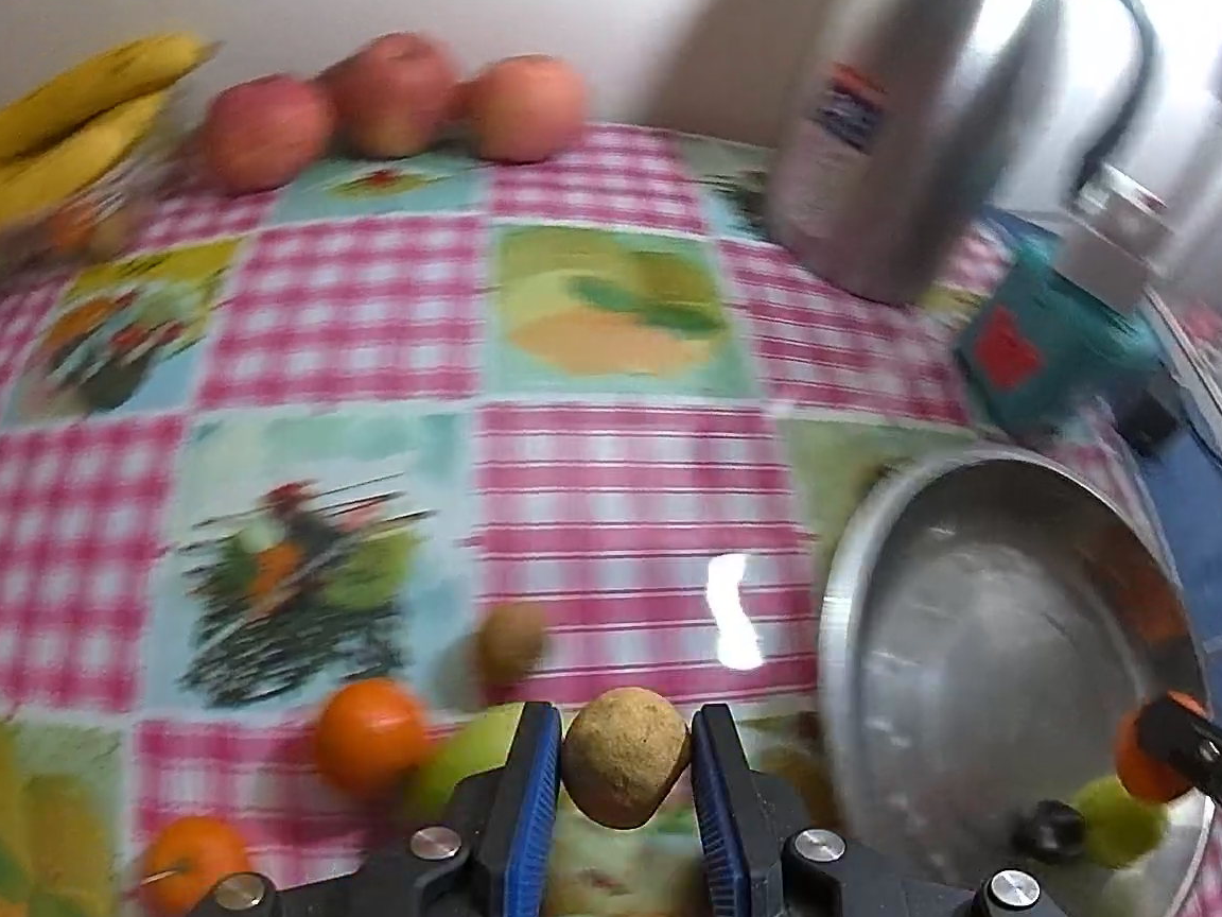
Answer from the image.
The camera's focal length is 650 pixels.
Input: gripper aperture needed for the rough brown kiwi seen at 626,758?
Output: Around 2.3cm across.
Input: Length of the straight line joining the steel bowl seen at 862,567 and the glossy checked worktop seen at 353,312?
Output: Just about 23.3cm.
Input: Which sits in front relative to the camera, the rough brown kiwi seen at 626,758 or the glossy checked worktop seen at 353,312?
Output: That would be the rough brown kiwi.
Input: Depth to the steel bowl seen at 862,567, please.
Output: It's about 20.9cm away.
